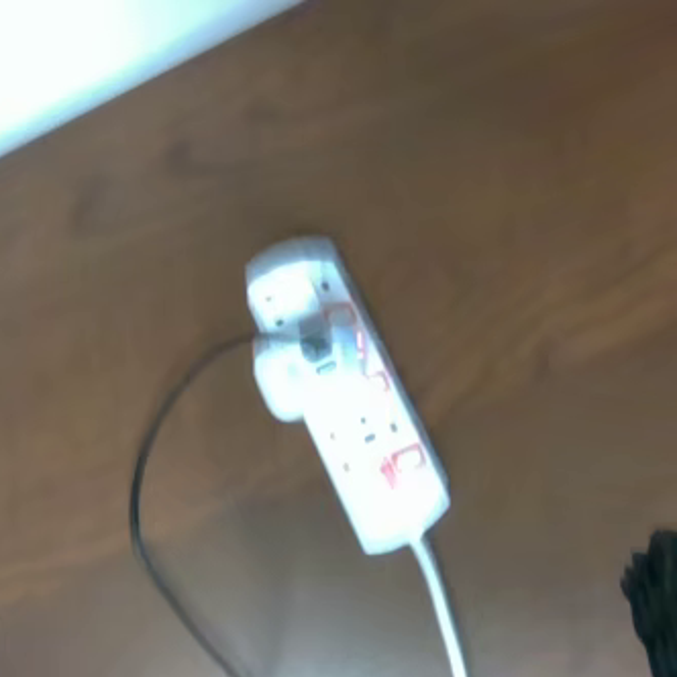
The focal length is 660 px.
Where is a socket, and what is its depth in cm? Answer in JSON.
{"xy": [325, 376], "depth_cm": 42.0}
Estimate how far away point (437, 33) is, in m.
0.51
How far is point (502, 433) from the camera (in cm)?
45.1
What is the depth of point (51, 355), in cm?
52.2
